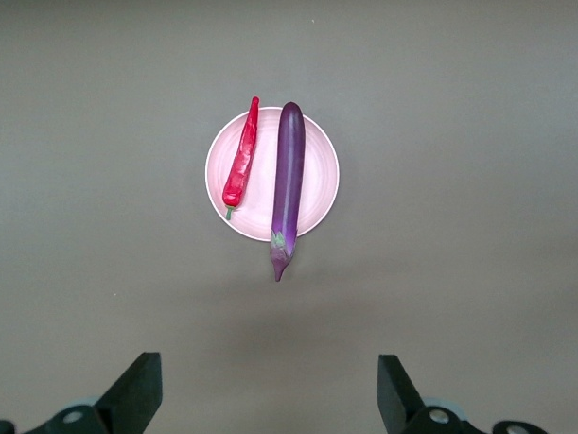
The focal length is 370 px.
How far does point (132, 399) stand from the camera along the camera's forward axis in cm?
12.2

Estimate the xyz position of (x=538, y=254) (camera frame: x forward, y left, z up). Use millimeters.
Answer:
(574, -399, -61)

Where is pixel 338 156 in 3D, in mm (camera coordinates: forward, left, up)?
(562, -75, 92)

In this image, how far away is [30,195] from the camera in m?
0.563

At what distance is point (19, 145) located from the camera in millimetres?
557

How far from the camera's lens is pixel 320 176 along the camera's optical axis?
1.814ft

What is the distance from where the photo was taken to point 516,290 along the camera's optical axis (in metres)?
0.578

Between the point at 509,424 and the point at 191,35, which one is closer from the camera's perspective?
the point at 509,424

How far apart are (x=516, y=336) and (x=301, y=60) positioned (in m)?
0.557

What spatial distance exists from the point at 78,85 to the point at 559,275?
2.641 ft

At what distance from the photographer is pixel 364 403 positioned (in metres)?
0.590

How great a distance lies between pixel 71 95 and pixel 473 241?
655 mm

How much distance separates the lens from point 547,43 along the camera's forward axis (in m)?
0.551

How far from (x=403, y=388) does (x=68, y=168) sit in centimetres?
59.2

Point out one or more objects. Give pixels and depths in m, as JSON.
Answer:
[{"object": "eggplant", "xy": [288, 177], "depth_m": 0.499}]

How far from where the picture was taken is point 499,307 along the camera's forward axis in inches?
22.83

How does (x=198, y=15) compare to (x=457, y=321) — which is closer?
(x=198, y=15)
